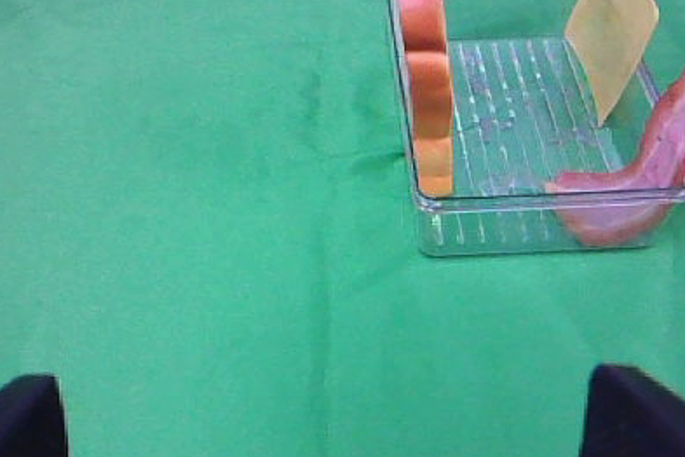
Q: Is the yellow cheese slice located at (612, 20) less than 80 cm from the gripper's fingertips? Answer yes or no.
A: yes
